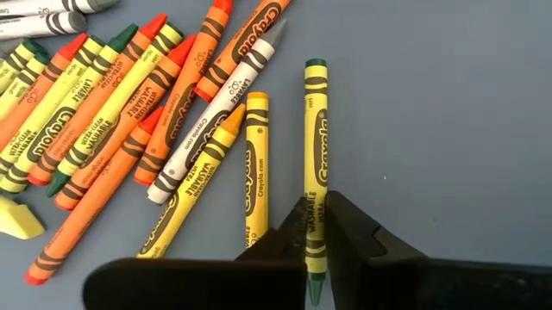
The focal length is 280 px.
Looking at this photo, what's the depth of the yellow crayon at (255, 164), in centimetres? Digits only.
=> 11
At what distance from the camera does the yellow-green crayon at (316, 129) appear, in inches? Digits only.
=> 4
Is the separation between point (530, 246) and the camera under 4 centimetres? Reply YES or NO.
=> NO
